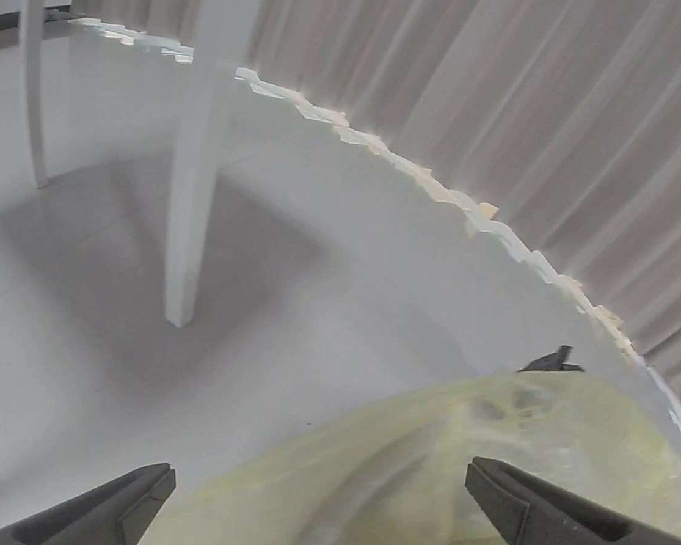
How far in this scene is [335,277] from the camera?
550 millimetres

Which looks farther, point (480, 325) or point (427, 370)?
point (480, 325)

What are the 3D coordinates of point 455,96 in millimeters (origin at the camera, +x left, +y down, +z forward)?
(-386, -588, 969)

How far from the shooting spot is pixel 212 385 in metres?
0.32

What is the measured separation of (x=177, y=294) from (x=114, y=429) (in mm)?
157

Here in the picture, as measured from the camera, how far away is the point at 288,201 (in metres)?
0.65

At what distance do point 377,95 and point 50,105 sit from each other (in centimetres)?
98.9

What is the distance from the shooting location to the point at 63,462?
0.638 ft

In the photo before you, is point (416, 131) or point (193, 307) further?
point (416, 131)

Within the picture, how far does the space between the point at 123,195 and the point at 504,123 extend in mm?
1100

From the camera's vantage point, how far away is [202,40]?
16.9cm

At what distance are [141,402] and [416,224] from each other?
761 millimetres

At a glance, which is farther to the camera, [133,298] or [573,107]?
[573,107]

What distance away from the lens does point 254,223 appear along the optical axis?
556 mm

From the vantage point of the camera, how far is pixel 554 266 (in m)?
1.13

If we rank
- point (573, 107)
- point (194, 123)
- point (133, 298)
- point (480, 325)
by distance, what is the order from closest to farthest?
point (194, 123), point (133, 298), point (480, 325), point (573, 107)

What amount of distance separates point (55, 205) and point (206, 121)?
395mm

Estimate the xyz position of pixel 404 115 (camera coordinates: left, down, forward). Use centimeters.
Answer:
(-23.0, -55.5, 106.7)

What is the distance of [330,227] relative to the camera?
0.65 metres

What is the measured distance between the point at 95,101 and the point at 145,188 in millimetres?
441

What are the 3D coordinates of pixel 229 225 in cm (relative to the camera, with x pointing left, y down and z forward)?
(18.9, -8.4, 52.3)

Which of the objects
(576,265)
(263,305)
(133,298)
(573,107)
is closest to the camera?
(133,298)

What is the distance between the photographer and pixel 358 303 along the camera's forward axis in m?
0.53
